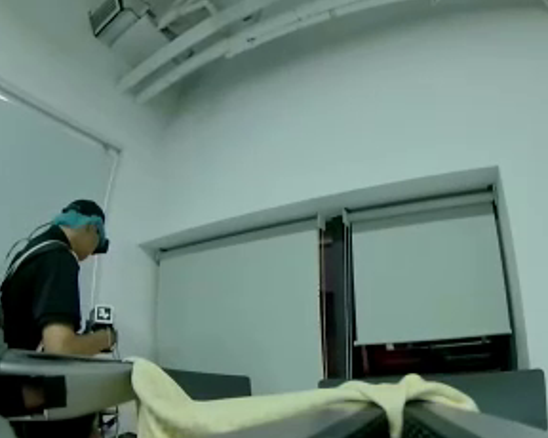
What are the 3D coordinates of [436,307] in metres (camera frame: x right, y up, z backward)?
(0.641, -0.362, -1.004)

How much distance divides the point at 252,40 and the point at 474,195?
4.944 feet

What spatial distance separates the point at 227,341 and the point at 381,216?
104.6 cm

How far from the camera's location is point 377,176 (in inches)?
45.94

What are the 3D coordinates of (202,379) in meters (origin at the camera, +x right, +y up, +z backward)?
(-0.385, -0.733, -1.332)

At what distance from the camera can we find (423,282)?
3.506 feet

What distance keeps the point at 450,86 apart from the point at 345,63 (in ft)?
2.043

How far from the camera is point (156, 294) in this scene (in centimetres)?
205.9

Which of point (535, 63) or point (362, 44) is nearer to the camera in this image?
point (535, 63)

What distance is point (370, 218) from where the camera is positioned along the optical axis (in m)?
1.297

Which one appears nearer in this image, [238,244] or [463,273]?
[463,273]

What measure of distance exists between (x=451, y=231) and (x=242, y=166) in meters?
1.154

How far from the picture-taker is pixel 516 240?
74.4 centimetres

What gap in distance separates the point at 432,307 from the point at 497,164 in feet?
2.138

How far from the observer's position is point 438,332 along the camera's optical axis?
3.176 feet

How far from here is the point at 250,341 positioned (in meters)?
1.459

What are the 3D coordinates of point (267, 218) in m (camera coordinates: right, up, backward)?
(-0.034, 0.005, -1.546)

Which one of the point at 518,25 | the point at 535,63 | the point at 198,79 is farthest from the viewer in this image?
the point at 198,79

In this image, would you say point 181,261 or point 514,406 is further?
point 181,261

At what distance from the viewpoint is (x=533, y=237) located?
2.328 ft

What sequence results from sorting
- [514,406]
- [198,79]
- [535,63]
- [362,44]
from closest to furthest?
[514,406]
[535,63]
[362,44]
[198,79]

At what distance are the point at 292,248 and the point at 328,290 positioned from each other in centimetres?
27.8

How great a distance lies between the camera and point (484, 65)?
1035 mm
